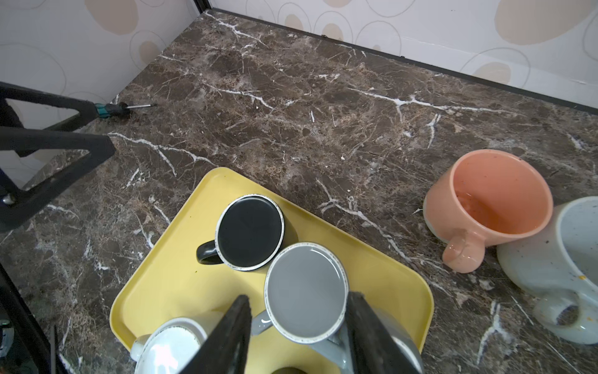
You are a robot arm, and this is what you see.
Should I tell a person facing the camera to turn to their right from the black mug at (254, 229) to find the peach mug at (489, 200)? No
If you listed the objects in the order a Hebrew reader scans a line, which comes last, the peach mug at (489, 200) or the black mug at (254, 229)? The black mug
